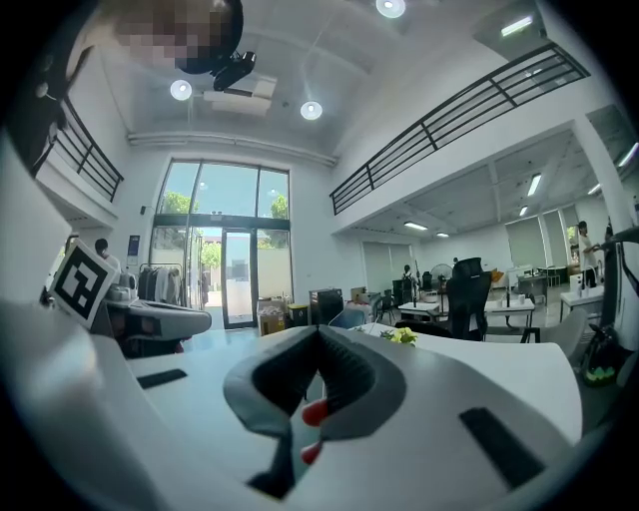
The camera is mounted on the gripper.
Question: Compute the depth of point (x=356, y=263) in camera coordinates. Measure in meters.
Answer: 4.290

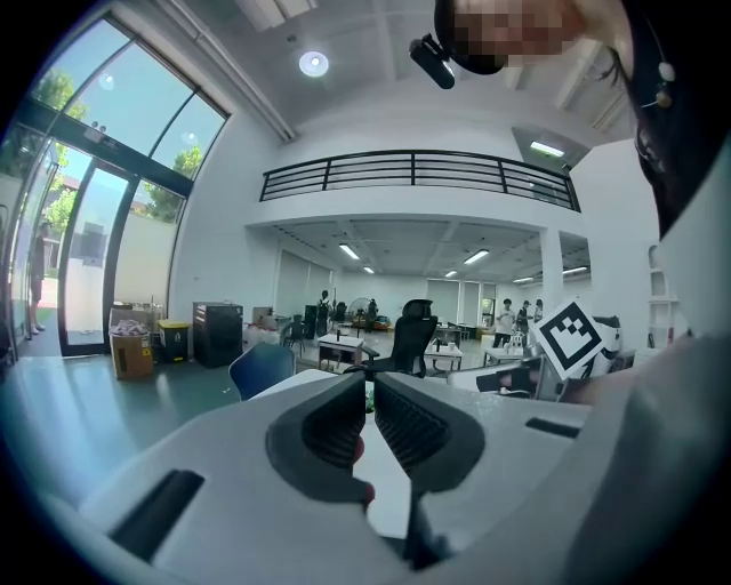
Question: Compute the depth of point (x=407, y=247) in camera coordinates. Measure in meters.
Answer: 4.042

